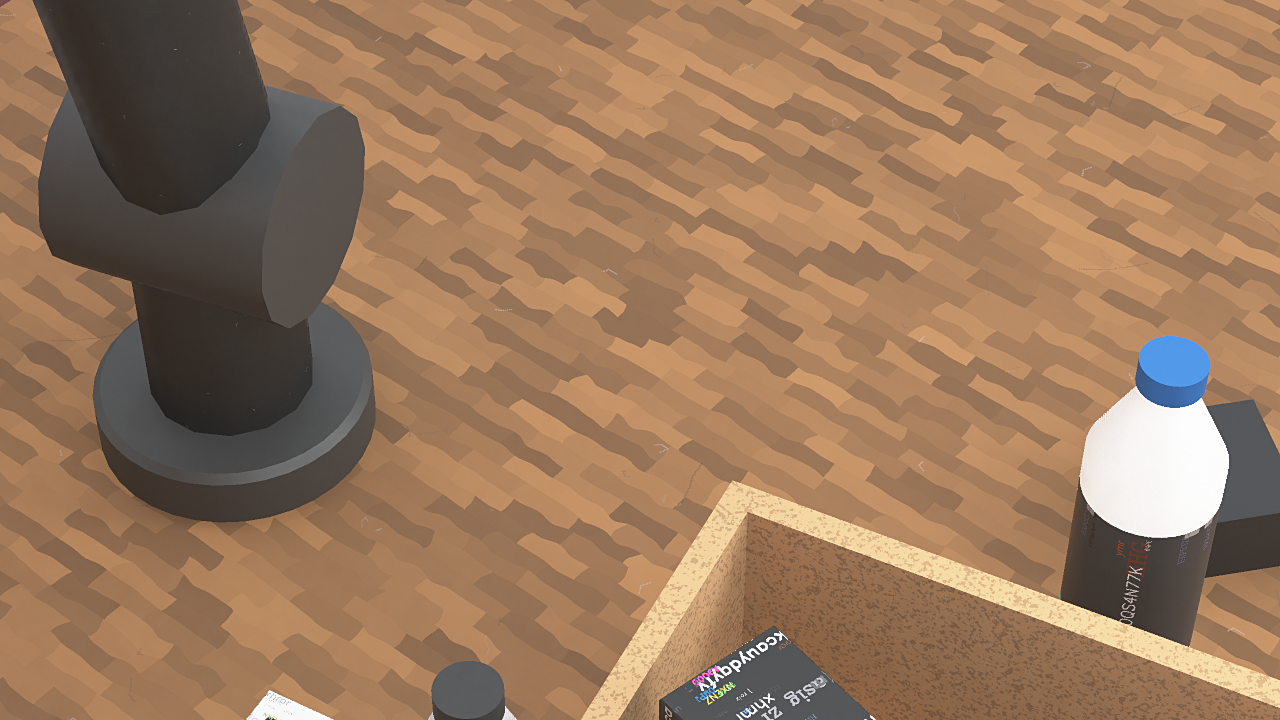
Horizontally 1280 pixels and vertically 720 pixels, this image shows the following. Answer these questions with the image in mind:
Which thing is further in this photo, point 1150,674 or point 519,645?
point 519,645

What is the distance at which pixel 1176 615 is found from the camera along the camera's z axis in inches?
51.05

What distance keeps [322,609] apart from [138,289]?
0.175 m

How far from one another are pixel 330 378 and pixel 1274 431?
0.475 meters

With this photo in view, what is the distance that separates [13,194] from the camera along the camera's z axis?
1575mm

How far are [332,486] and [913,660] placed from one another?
0.318 meters

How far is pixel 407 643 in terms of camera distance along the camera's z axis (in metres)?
1.358

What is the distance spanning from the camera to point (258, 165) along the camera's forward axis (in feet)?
4.201

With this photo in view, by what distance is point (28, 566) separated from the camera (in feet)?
4.562

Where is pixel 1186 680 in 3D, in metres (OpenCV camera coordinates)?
(0.227, 0.133, 1.196)

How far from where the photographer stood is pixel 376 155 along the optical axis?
159.8 cm

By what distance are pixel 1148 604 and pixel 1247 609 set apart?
108mm

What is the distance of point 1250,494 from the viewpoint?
1.367 metres

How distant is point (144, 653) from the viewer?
1353 mm

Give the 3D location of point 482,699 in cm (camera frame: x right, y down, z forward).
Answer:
(-6.4, 13.9, 118.0)

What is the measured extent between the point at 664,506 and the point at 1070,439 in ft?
0.687

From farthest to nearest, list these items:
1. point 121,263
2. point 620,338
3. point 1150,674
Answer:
point 620,338 > point 121,263 > point 1150,674

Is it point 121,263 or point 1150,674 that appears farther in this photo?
point 121,263

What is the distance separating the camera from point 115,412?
1.414 metres

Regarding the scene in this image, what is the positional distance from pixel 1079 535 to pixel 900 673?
0.331 ft

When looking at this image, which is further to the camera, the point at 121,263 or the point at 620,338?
the point at 620,338

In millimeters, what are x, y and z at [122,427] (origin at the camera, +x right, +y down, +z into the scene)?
(-253, 33, 1407)

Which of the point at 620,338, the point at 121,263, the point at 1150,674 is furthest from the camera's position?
the point at 620,338
